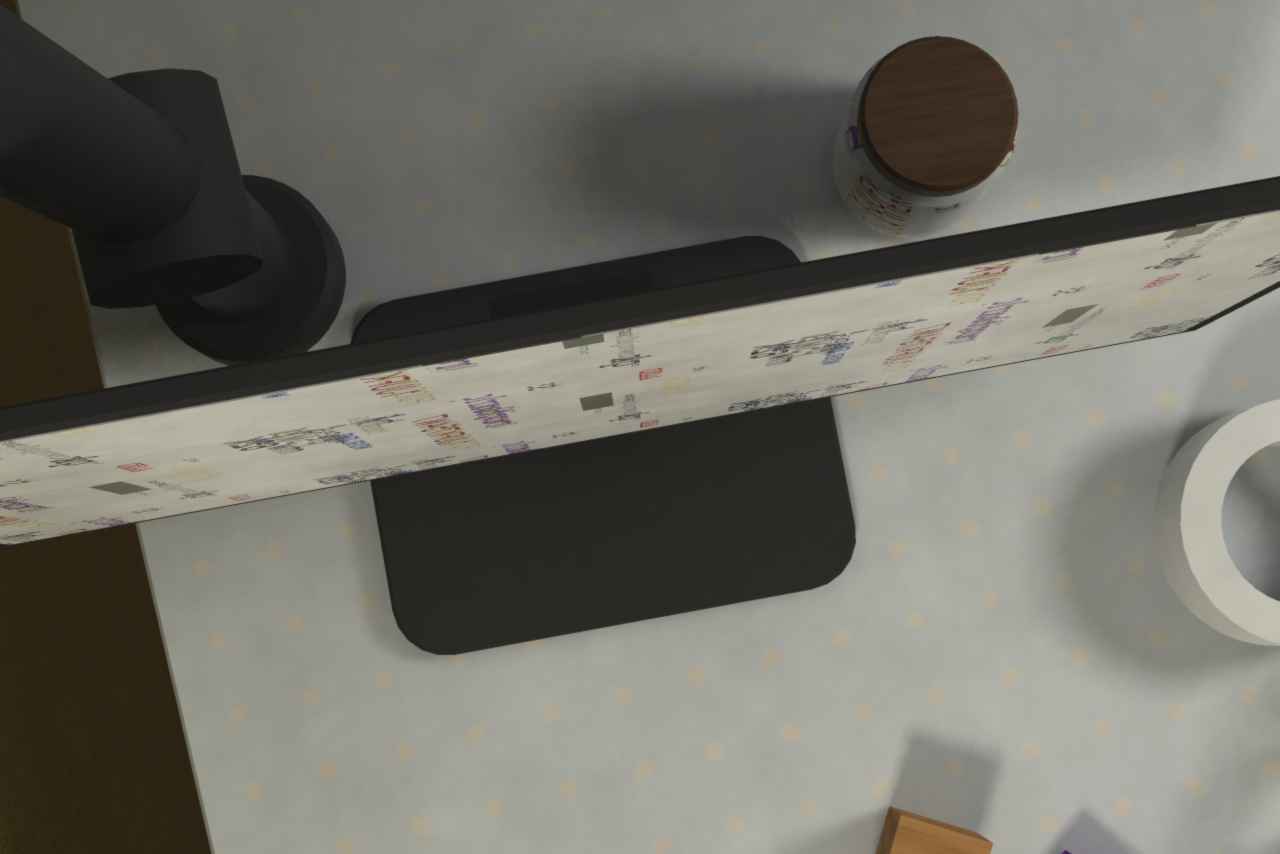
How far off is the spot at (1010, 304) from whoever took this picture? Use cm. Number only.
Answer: 64.8
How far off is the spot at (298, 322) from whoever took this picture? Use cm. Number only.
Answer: 91.1
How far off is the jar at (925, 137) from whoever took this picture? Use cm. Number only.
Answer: 85.2
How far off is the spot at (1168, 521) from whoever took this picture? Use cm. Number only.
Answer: 90.9
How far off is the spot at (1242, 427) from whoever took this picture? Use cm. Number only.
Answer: 89.2
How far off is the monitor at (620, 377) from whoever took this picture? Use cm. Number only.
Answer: 65.2
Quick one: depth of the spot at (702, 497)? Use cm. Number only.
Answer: 92.8
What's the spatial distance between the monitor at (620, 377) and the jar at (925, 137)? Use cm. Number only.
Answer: 26.1
